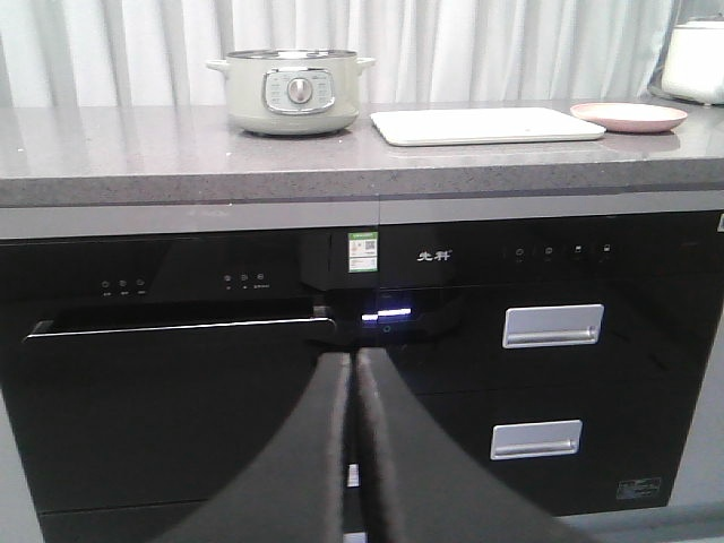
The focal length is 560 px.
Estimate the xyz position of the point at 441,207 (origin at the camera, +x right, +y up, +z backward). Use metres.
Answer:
(0.139, 0.059, -0.827)

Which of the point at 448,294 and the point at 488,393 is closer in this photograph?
the point at 448,294

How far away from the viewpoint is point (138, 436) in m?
0.924

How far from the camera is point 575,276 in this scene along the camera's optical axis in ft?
2.942

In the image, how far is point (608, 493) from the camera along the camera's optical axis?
109.3 cm

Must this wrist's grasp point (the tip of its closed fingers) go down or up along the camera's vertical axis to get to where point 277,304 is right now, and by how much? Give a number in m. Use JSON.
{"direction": "down", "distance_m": 0.059}

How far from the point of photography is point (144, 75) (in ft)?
4.314

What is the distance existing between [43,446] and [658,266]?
1032mm

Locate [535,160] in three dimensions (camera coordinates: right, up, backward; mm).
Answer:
(276, 128, -824)

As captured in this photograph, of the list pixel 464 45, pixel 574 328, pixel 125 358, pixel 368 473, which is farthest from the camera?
pixel 464 45

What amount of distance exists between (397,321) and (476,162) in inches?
11.00

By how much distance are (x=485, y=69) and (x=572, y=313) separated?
0.714 meters

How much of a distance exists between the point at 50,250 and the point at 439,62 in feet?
3.145

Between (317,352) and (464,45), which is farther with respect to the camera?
(464,45)

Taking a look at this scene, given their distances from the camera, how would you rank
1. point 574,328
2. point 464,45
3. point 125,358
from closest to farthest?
point 125,358 < point 574,328 < point 464,45

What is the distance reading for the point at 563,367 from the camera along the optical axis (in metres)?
0.963

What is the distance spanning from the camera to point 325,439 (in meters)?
0.081

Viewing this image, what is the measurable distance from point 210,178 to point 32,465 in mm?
581

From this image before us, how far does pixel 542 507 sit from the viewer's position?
1.091 m

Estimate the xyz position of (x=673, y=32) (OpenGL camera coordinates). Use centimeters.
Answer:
(76.7, 50.7, -132.3)

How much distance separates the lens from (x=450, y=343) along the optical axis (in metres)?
0.924

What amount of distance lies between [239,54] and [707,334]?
959 mm

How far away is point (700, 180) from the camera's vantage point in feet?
2.744

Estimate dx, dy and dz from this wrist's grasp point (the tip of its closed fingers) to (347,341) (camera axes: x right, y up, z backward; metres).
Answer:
(0.000, -0.121, -0.782)

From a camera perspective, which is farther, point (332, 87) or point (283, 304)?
point (332, 87)

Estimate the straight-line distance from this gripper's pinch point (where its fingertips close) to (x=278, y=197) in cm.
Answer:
68.8

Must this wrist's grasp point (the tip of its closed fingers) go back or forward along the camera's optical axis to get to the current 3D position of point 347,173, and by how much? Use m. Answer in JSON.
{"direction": "forward", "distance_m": 0.664}
